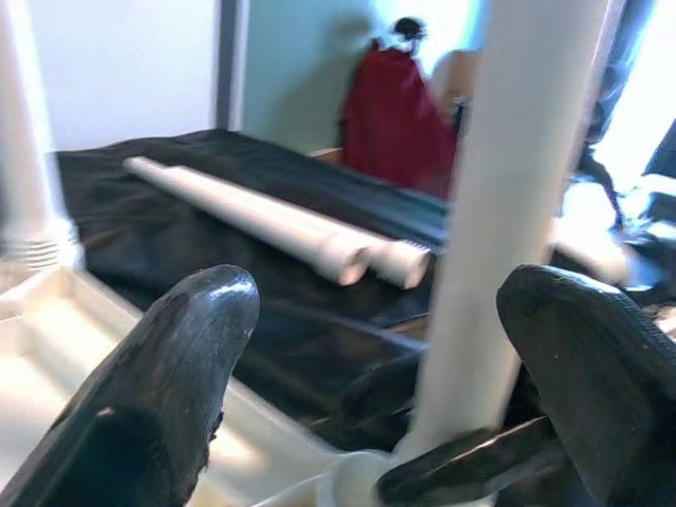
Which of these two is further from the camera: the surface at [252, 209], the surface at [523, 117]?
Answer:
The surface at [252, 209] is further.
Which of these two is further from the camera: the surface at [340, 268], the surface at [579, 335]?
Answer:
The surface at [340, 268] is further.
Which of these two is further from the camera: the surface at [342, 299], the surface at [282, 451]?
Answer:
The surface at [342, 299] is further.
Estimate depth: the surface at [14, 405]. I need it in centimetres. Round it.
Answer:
The camera is 25 cm from the surface at [14, 405].
